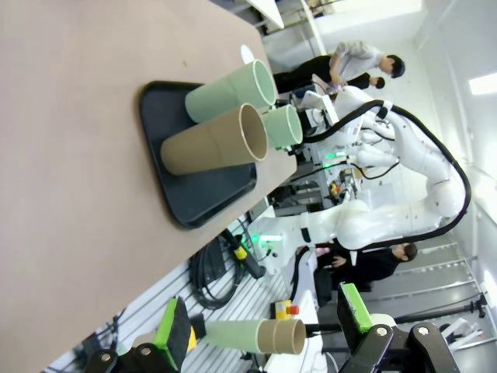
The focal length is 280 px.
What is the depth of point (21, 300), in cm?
20.8
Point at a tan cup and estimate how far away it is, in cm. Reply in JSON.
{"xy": [231, 139], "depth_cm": 37.4}
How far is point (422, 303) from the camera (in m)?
3.195
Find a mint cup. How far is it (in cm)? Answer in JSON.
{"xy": [251, 85], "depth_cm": 44.8}
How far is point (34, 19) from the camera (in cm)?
24.2
